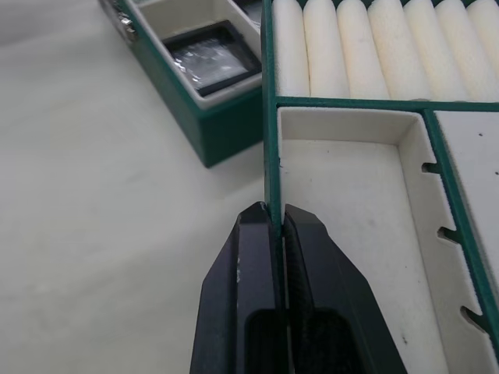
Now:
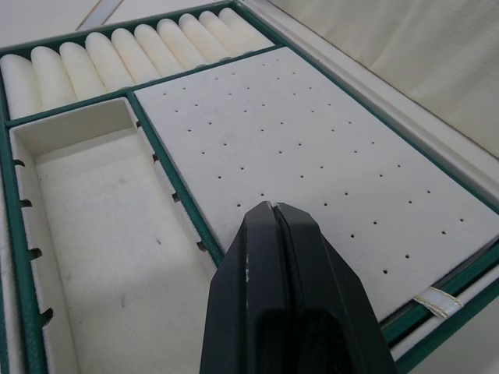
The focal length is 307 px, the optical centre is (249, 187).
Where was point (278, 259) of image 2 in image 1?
on the gripper
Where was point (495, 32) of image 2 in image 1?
out of view
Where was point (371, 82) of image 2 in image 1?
out of view
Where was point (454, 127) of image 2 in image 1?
out of view
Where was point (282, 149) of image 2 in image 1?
out of view
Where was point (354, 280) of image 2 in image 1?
on the gripper
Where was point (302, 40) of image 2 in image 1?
out of view
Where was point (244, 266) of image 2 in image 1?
on the gripper
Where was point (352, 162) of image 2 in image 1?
out of view
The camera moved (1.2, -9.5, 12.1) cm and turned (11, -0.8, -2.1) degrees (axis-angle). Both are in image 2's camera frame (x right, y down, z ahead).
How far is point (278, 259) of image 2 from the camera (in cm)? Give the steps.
In image 1: it moves with the camera, so can't triangulate
Depth by eye ≈ 6.7 cm
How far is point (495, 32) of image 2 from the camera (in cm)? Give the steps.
In image 1: out of view, so can't triangulate
Depth by eye ≈ 12.3 cm
